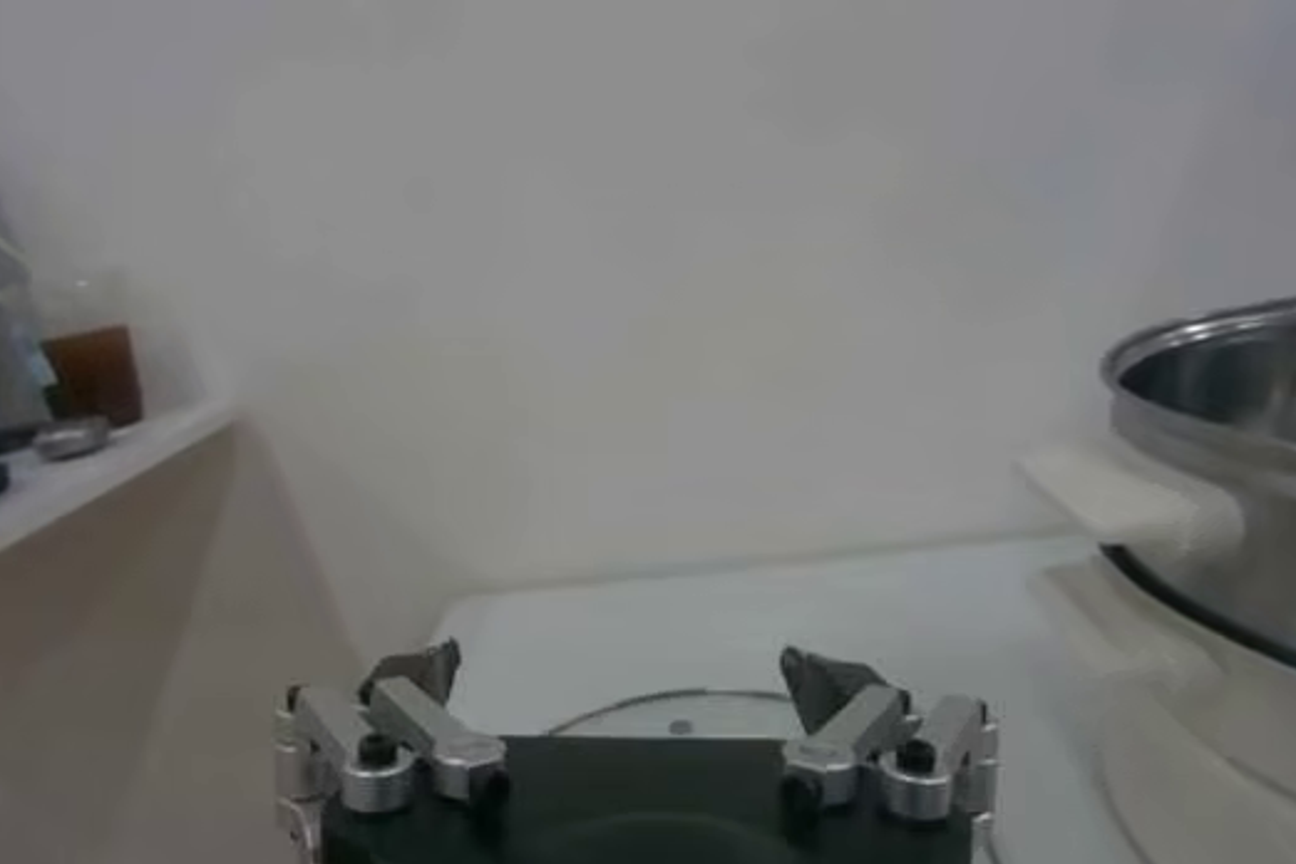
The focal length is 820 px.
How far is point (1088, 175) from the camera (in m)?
0.601
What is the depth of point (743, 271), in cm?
64.6
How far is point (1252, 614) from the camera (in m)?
0.277
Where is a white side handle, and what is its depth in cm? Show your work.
Location: (1143, 505)
Endpoints: (1029, 454), (1229, 548)
Size in the image = √((1229 - 1029)² + (548 - 454)²) = 221 px
True size ≈ 8.1 cm
Depth = focal length × true size / size in the image = 820 × 8.1 / 221 = 30.1 cm
